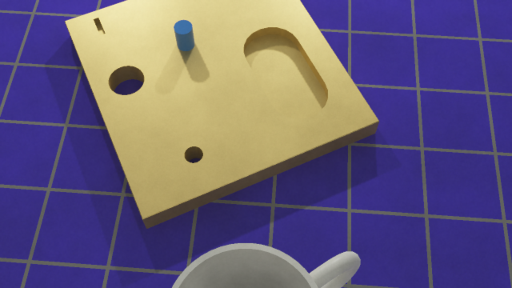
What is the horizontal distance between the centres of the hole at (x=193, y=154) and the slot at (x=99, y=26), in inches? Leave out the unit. 5.5
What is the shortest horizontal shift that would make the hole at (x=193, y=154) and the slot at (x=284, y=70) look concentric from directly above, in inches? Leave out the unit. 3.8
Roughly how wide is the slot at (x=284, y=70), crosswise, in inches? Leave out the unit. 1.7
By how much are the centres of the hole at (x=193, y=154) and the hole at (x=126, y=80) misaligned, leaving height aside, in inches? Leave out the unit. 3.2
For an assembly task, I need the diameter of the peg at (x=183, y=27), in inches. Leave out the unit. 0.5
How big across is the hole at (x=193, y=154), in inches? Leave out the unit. 0.5
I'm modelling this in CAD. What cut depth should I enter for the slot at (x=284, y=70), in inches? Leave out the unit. 0.3
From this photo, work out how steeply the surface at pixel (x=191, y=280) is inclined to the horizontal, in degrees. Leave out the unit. 90
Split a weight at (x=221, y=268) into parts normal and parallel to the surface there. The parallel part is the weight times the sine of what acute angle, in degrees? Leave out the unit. 89
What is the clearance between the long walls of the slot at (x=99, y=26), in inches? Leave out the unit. 0.2
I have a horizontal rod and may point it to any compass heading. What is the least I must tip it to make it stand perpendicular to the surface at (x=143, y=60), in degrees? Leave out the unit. 90
